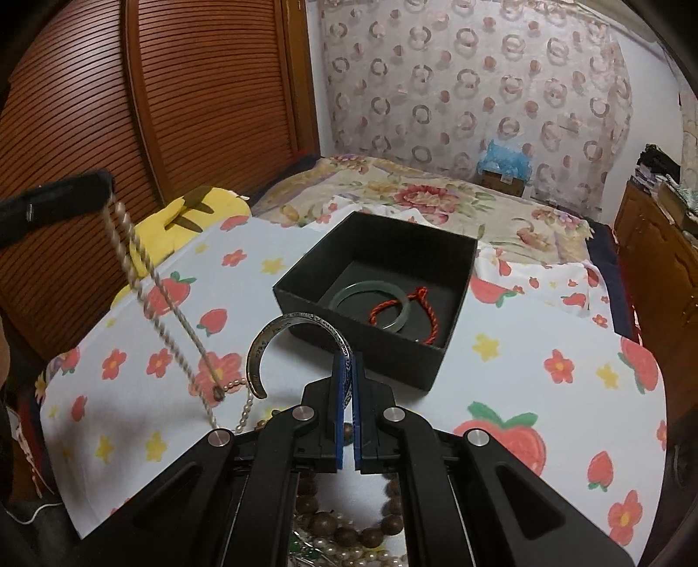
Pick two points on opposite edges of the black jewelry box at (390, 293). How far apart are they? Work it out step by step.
True size ≈ 14.6 cm
Edges: (298, 260), (457, 317)
Size in pixels = √((457 - 298)² + (317 - 260)²) = 169 px
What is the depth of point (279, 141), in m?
1.076
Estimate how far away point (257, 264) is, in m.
0.313
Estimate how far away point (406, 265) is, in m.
0.267
